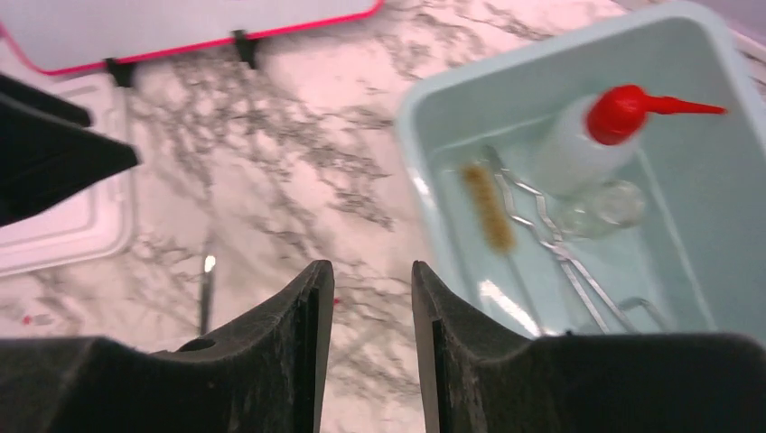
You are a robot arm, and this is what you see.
(1) If you reflected this image in a mirror held along its bottom edge, would the reflection show the brown-bristle brush at (477, 176) to the right or left of the red cap at (615, 117)?
Solution: left
(2) Which of the red cap at (615, 117) or the brown-bristle brush at (477, 176) would come nearer the other if slid rightward in the camera's view?
Solution: the brown-bristle brush
(3) With pixel columns counted from the left edge, is the centre column minus the squeeze bottle at (592, 142)'s column negative or positive?
Solution: negative
(4) To touch the red cap at (615, 117), would the camera have to travel farther than the brown-bristle brush at (477, 176) is from it?
Solution: no
